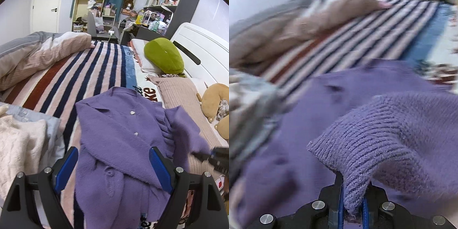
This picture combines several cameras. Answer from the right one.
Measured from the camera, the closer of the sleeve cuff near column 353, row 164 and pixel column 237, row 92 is the sleeve cuff near column 353, row 164.
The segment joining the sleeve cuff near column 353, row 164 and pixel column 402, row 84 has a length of 34.9 cm.
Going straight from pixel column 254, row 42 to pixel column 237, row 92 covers 35.5 cm.
